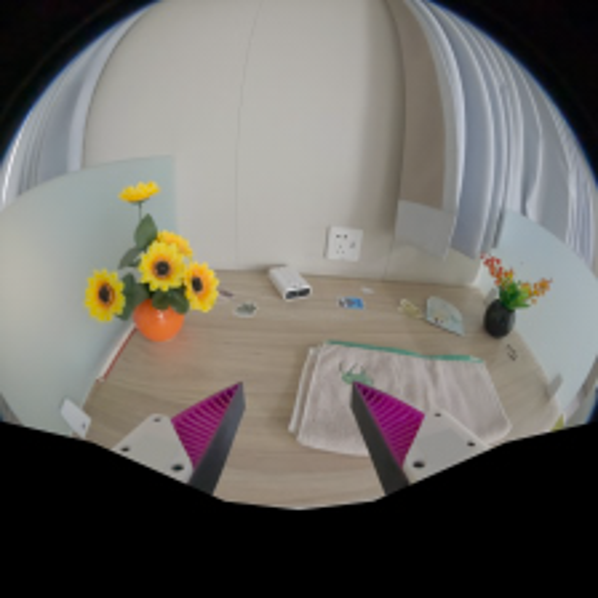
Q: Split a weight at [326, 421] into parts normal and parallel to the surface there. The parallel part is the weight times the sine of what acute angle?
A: 1 degree
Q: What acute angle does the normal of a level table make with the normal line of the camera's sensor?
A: 57 degrees
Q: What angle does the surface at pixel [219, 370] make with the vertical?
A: 90 degrees
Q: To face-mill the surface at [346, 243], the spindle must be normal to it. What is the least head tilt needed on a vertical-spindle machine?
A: 89 degrees
